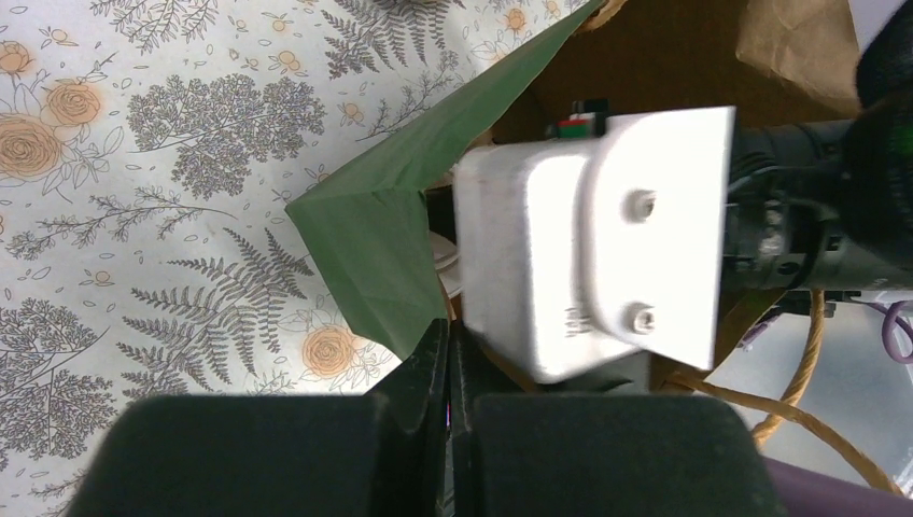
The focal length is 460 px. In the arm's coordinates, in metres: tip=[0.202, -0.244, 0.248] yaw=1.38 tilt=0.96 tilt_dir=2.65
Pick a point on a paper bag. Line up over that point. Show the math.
Paper bag: pixel (381, 221)
Going straight down, the gripper lands at: (336, 292)
Gap right in the image ~ -0.020 m (measured in the arm's xy plane; from this camera angle, the point appears right of the landing spot)
Gap up in the image ~ 0.032 m
Image right, in the arm's axes = (cos(yaw), sin(yaw)) = (cos(1.38), sin(1.38)) = (0.190, 0.982)
Image up, in the arm's axes = (-sin(yaw), cos(yaw)) = (-0.982, 0.190)
Move = gap right * image right + gap up * image up = -0.020 * (0.190, 0.982) + 0.032 * (-0.982, 0.190) = (-0.035, -0.014) m
Goal = tip + move = (0.202, -0.244) + (-0.035, -0.014) = (0.167, -0.258) m
Distance to move = sqrt((-0.035)**2 + (-0.014)**2) = 0.038 m
Lined up before the move (within 0.02 m)? 0.038 >= 0.02, so no
